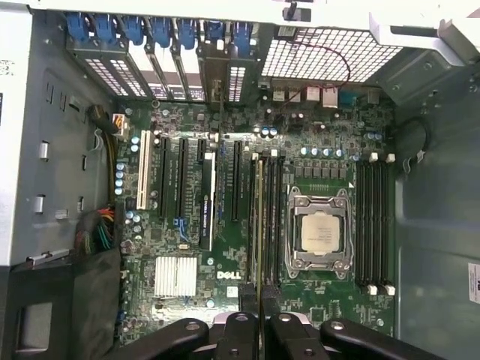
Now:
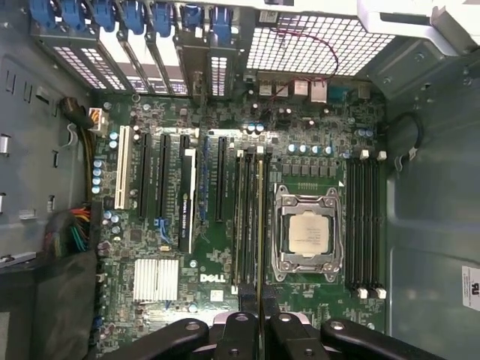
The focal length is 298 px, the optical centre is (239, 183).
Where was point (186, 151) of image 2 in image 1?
[205, 154]
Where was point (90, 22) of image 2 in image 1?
[119, 36]
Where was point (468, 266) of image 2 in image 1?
[473, 263]
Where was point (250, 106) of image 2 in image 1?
[264, 111]
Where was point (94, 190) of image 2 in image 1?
[116, 191]
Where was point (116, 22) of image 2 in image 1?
[144, 36]
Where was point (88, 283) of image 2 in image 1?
[114, 279]
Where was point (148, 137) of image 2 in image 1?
[168, 141]
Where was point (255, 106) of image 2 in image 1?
[269, 111]
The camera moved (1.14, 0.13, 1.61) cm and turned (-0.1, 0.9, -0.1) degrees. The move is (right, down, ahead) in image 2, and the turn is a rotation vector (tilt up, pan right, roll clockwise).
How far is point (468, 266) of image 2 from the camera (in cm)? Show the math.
In image 1: (473, 263)
Lens distortion: small
Without the rotation = (473, 263) rotated by (0.1, -0.9, 0.1) degrees = (465, 262)
Disparity in y = 262 - 266 = -4 px, too small to triangulate
Estimated depth ≈ 22.2 cm
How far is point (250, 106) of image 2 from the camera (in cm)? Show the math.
In image 1: (264, 111)
Lens distortion: small
Without the rotation = (264, 111) rotated by (0.1, -0.9, 0.1) degrees = (259, 111)
Disparity in x = 259 - 250 = 9 px, too small to triangulate
Estimated depth ≈ 33.0 cm
